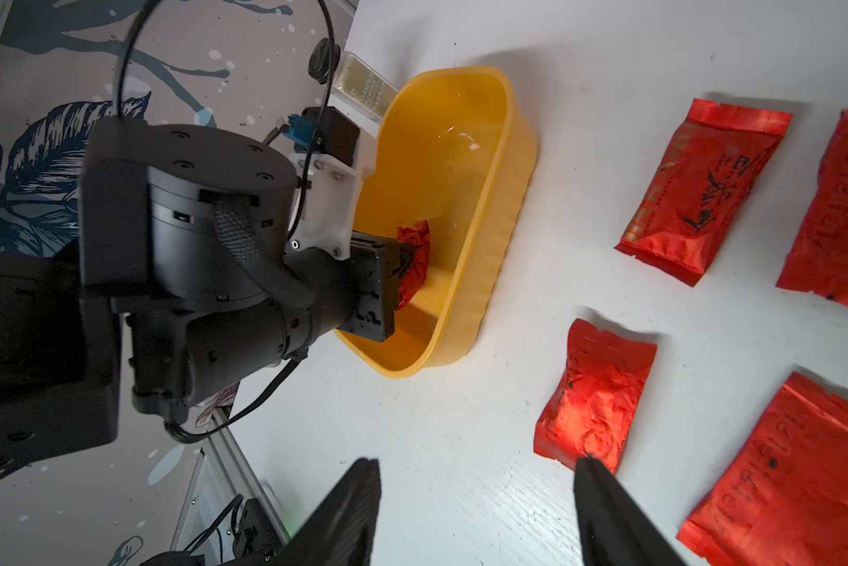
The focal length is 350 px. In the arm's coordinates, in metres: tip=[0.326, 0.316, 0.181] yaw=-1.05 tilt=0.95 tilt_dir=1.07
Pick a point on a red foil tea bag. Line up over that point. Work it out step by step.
Red foil tea bag: pixel (724, 143)
Where the gripper would land: (623, 431)
Error right in the picture ≈ 0.077 m
Error up in the picture ≈ 0.156 m
Picture right, in the arm's axes = (cos(yaw), sin(yaw)) = (cos(-1.05), sin(-1.05)) = (0.498, -0.867)
Picture up, in the arm's axes = (-sin(yaw), cos(yaw)) = (0.867, 0.498)
Move = error right × picture right + error up × picture up = 0.077 × (0.498, -0.867) + 0.156 × (0.867, 0.498) = (0.174, 0.011) m
Target = tip + move = (0.326, 0.316) + (0.174, 0.011) = (0.500, 0.327) m
Length of the move = √(0.174² + 0.011²) = 0.174 m
Lined up to begin with (within 0.02 m)? 0.174 ≥ 0.02, so no
